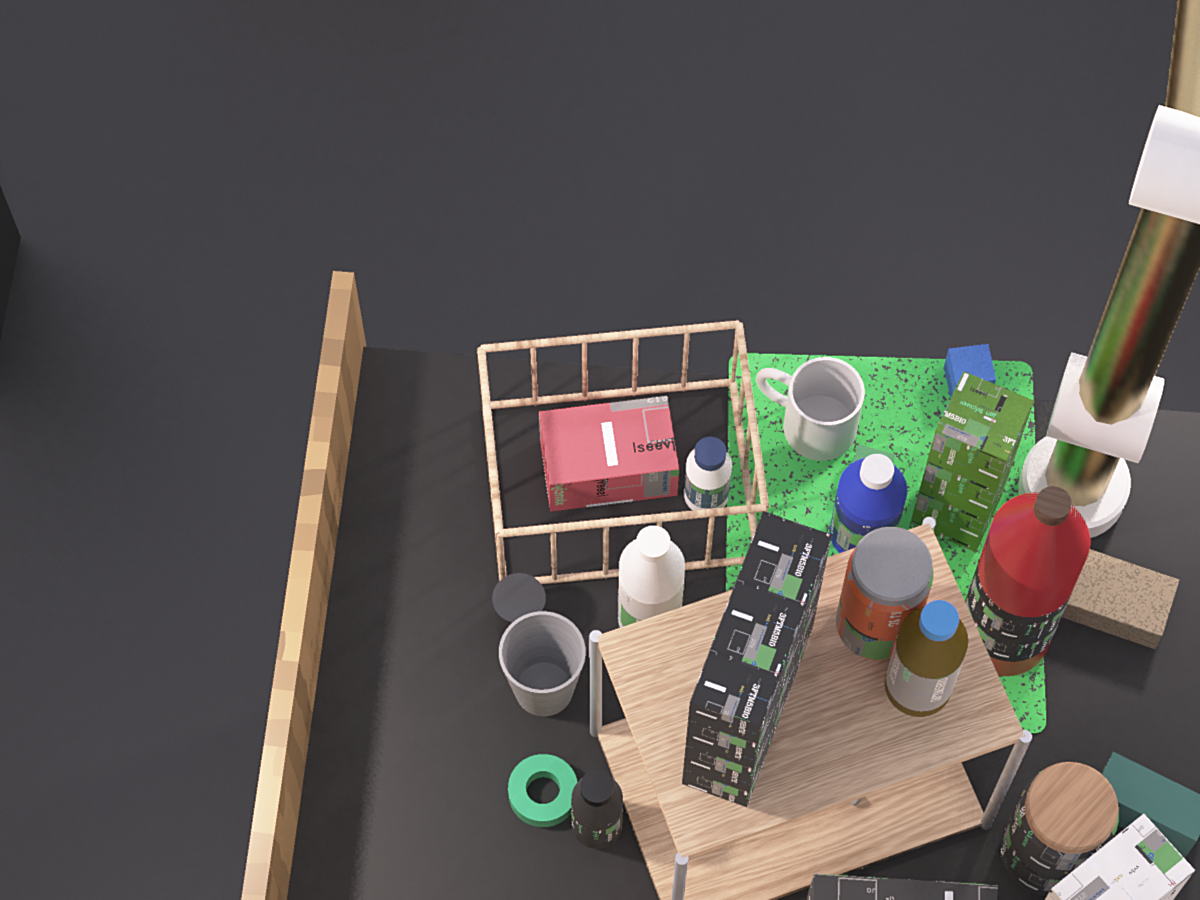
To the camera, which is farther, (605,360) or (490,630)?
(605,360)

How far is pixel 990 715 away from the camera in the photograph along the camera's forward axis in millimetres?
2257

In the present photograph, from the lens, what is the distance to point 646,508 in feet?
8.57

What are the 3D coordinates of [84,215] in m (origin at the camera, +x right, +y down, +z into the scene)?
(-0.732, -0.333, 3.815)

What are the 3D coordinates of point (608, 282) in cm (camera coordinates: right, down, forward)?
(1.2, -23.5, 377.1)

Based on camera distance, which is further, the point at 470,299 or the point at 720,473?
the point at 470,299

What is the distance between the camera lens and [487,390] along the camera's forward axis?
251.6cm

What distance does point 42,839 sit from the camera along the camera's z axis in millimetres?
3433

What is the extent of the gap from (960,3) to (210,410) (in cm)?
125.9

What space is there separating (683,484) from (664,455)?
0.227 feet

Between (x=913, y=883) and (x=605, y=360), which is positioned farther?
(x=605, y=360)

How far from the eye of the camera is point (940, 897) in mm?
2366

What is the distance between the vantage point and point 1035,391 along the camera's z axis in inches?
145.72

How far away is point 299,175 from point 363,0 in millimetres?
309

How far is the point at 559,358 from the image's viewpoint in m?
3.72

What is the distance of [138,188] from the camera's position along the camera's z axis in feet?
12.58

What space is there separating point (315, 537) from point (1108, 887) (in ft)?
2.53

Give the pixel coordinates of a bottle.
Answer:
[867, 500]
